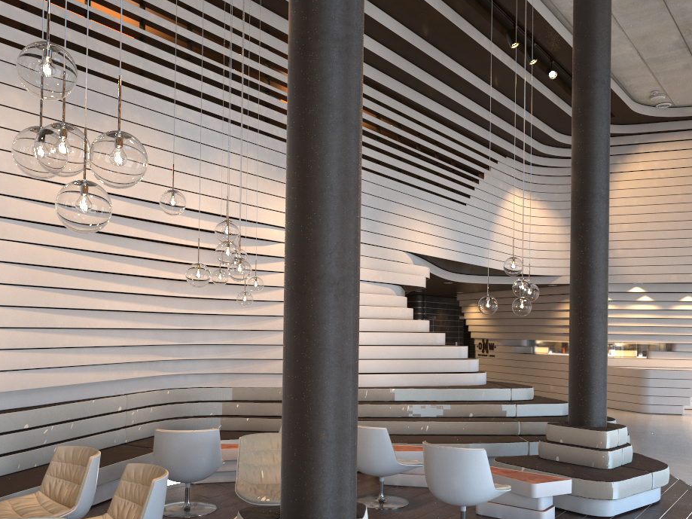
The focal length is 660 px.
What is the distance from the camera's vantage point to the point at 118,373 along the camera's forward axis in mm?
6876

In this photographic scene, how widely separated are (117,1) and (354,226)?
4607 mm

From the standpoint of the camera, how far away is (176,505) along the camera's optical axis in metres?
5.89

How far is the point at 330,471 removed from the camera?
3036 mm

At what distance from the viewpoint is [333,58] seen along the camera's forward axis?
3234 mm

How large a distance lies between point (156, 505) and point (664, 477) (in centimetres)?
489

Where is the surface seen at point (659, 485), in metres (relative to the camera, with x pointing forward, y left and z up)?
(6.18, -3.01, -2.16)

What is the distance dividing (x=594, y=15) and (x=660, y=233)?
26.6 feet

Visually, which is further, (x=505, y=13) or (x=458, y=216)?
(x=458, y=216)

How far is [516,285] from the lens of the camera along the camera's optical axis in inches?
223

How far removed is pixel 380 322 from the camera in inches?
355

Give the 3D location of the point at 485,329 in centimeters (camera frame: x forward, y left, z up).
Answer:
(1811, -382, -192)

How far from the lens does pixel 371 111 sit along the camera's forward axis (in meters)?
10.0

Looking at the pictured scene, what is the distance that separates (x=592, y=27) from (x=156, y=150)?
4.55m

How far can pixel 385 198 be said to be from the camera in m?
10.0

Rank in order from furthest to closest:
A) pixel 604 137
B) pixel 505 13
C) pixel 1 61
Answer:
pixel 505 13
pixel 604 137
pixel 1 61

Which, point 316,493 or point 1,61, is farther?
point 1,61

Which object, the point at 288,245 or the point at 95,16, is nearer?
the point at 288,245

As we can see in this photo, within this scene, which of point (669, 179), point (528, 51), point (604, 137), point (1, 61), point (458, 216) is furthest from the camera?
point (669, 179)

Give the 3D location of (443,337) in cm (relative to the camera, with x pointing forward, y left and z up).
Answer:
(939, -138, -111)

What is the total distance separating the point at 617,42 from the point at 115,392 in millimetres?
8946

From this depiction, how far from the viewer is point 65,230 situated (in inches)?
235

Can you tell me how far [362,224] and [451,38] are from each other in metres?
2.90
